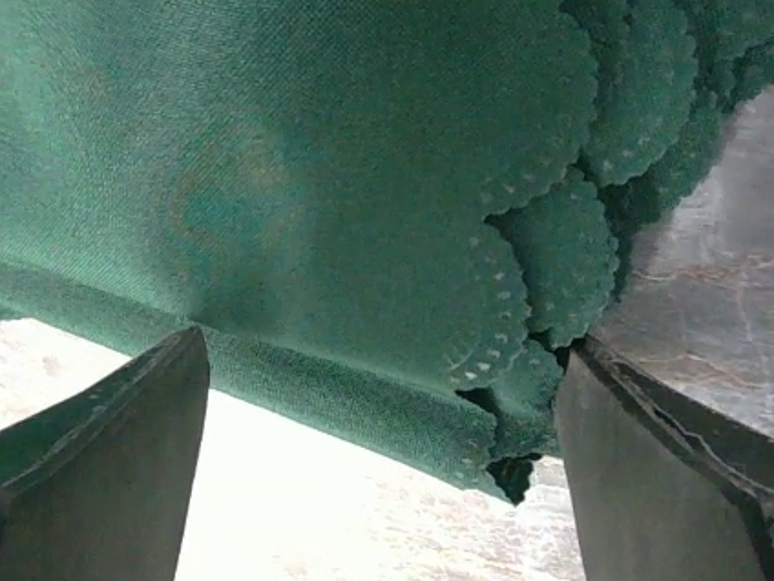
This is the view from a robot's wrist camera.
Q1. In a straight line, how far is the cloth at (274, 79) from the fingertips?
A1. 5.4cm.

